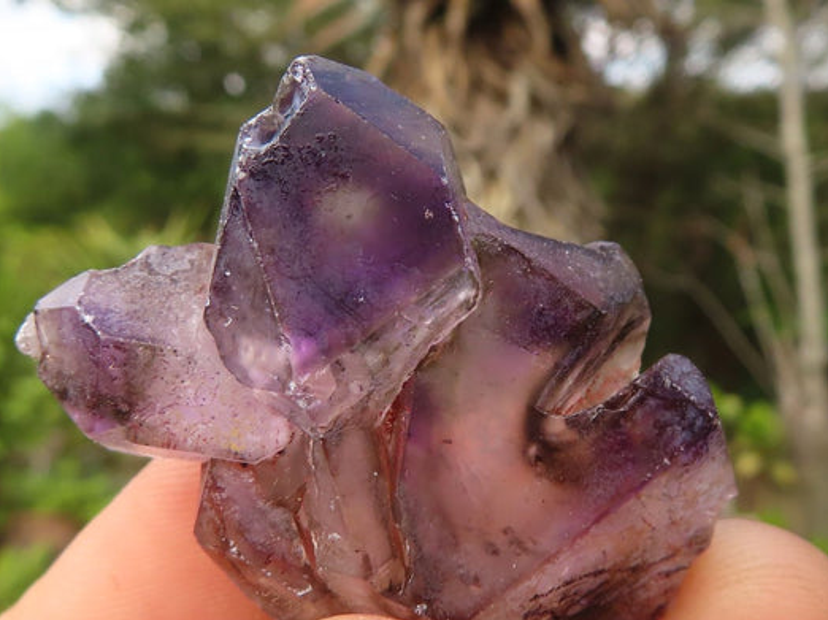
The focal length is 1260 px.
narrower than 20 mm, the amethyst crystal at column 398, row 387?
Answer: no
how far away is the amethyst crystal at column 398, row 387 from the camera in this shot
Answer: The amethyst crystal at column 398, row 387 sits about 3 in away.
